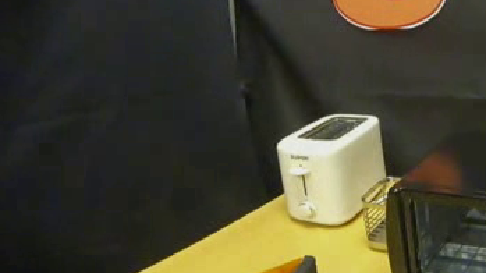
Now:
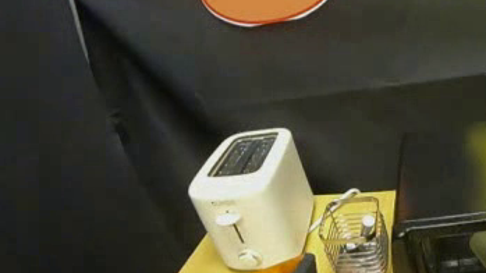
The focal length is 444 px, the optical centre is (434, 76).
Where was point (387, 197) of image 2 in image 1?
hidden
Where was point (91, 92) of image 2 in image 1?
[228, 62]
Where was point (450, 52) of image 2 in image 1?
out of view
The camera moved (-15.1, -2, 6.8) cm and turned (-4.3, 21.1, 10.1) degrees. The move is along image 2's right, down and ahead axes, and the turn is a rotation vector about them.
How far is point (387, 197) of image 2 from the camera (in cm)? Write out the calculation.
Match in image 1: hidden, so can't triangulate
Depth by eye: about 69.0 cm
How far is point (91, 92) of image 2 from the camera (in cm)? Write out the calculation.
Match in image 1: (228, 62)
Lens distortion: too large to triangulate
Depth by eye: about 61.8 cm
